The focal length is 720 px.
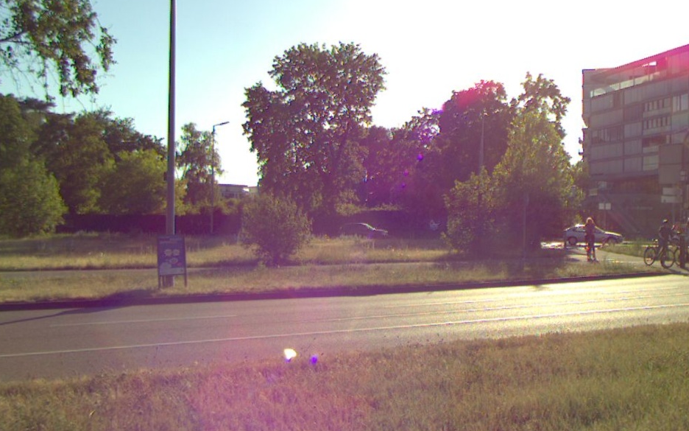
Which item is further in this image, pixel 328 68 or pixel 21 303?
pixel 328 68

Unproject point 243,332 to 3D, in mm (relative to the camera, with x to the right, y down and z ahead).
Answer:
(-1300, 1458, 9496)

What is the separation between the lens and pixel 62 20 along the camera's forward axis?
14298 millimetres

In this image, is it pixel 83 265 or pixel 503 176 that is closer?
pixel 83 265

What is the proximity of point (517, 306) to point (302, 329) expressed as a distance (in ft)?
14.2

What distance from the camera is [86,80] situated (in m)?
15.8

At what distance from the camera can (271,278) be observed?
17056 mm

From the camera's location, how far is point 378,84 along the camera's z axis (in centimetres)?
7488

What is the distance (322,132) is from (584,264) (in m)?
54.4

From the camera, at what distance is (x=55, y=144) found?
75.8m

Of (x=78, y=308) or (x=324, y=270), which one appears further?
(x=324, y=270)

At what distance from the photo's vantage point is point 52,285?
14918 mm

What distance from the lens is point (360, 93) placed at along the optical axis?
255 feet

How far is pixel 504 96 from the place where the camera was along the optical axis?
7022 centimetres

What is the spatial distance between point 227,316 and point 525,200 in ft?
88.8

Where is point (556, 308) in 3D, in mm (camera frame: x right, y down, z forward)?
(3546, 1489, 11953)

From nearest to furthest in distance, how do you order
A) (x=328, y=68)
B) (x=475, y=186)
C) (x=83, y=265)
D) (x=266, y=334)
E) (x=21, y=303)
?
(x=266, y=334) → (x=21, y=303) → (x=83, y=265) → (x=475, y=186) → (x=328, y=68)

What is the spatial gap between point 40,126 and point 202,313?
72.0 meters

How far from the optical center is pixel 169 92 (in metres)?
16.9

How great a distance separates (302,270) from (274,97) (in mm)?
57244

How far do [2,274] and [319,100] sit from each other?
2205 inches

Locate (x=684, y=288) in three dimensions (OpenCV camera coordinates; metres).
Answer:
(7.53, 1.55, 15.65)

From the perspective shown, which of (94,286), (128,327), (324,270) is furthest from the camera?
(324,270)
